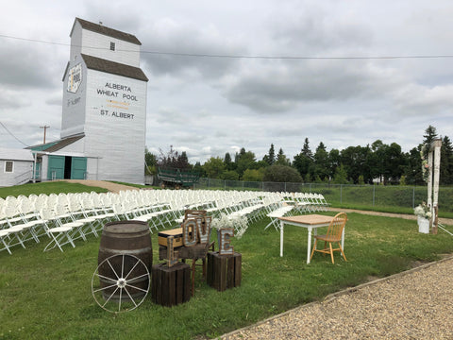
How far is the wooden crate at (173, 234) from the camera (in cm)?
385.5
